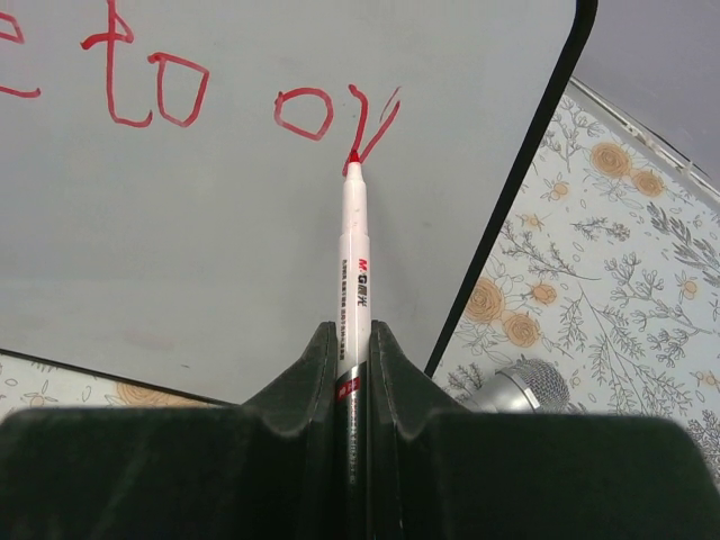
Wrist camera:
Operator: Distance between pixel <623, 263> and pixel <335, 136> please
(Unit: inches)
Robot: ~12.7 in.
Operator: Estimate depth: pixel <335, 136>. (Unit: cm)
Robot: ~17.5 cm.
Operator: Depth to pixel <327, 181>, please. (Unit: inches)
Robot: ~7.4 in.
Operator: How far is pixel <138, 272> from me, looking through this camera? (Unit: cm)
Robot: ~24.5 cm.
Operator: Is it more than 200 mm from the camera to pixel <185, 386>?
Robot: Yes.
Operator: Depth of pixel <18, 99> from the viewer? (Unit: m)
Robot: ~0.185 m.
